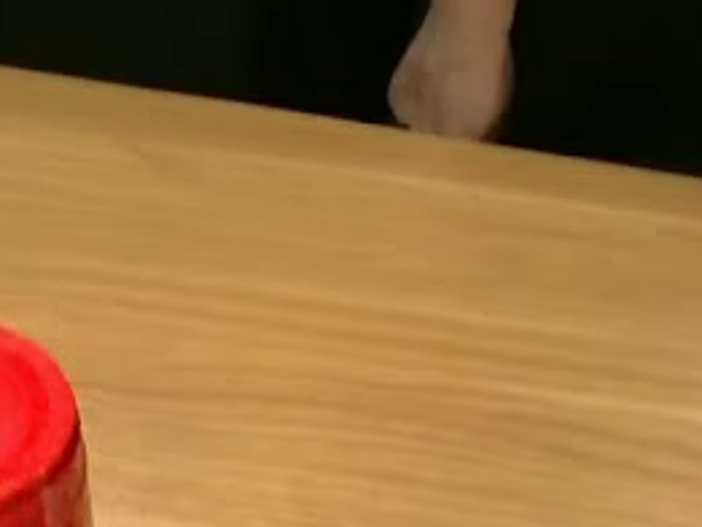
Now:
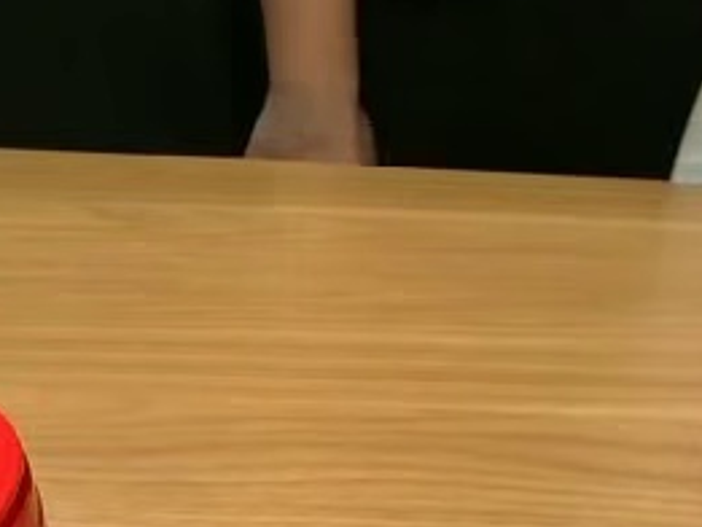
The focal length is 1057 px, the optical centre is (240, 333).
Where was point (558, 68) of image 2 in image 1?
[600, 50]
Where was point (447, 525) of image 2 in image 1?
[445, 496]
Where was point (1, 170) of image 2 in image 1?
[39, 94]
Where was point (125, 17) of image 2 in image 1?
out of view
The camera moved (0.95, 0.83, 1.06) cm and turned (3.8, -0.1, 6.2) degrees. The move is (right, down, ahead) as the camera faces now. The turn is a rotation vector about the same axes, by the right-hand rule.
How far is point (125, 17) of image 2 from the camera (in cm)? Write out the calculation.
Match in image 1: out of view, so can't triangulate
Depth ≈ 66.7 cm
